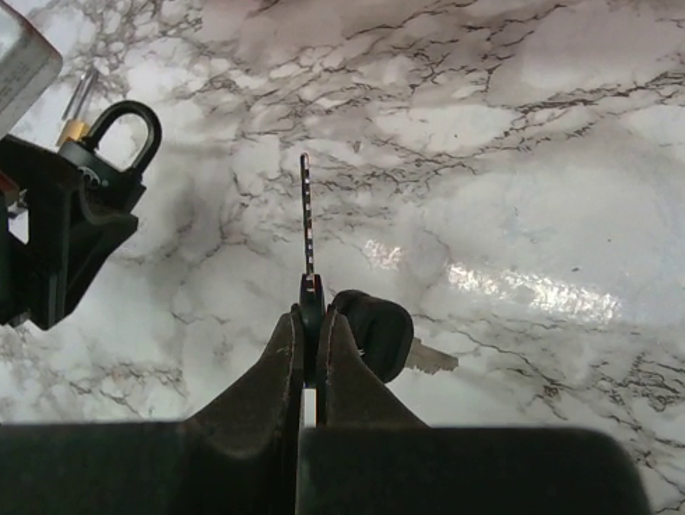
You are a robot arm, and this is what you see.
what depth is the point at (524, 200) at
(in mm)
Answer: 238
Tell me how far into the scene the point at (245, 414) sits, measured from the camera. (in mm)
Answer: 82
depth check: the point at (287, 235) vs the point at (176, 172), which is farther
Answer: point at (176, 172)
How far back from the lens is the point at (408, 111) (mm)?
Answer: 284
